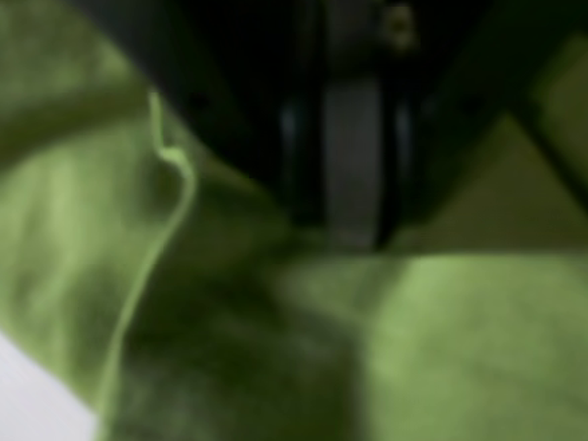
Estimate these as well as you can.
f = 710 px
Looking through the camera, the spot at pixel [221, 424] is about 0.115 m away.
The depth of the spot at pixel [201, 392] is 0.116 m.
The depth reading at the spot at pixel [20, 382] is 0.129 m.
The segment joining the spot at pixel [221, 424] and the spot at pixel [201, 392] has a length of 0.006 m.
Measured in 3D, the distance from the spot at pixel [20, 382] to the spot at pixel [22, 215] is 0.028 m.
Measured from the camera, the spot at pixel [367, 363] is 0.120 m away.
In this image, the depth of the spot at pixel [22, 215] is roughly 0.130 m.
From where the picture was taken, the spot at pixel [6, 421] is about 0.129 m away.
